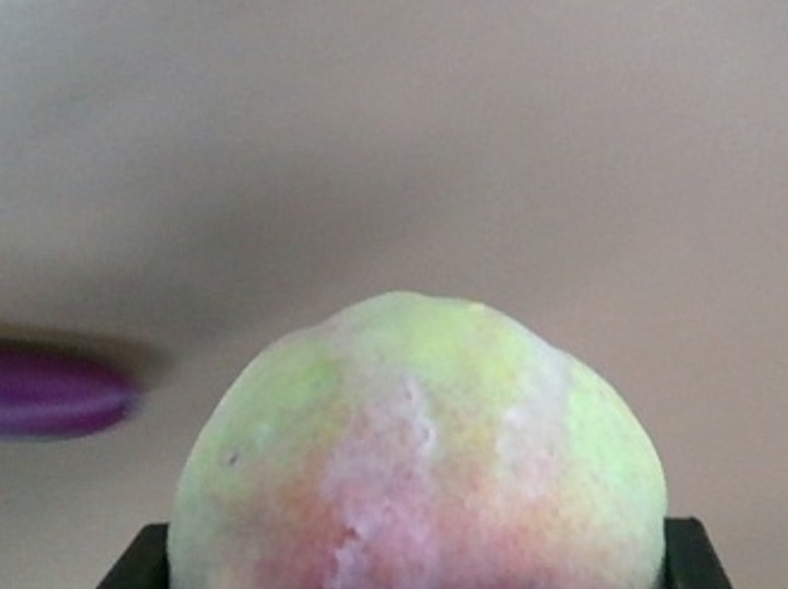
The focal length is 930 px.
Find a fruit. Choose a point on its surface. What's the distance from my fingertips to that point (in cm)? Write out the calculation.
Where the fingertips would meet: at (423, 547), depth ≈ 16.4 cm
Fruit: at (417, 527), depth ≈ 11.9 cm
Ahead = object depth - fingertip depth = 11.9 - 16.4 = -4.5 cm
Right of the fingertips ≈ 0.2 cm
Down from the fingertips ≈ -1.9 cm
Straight-line distance = sqrt(ahead^2 + right^2 + down^2) = sqrt((-4.5)^2 + 0.2^2 + (-1.9)^2) = 4.9 cm
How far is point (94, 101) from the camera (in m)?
0.360
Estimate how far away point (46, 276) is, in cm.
39.8
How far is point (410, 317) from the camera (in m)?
0.143
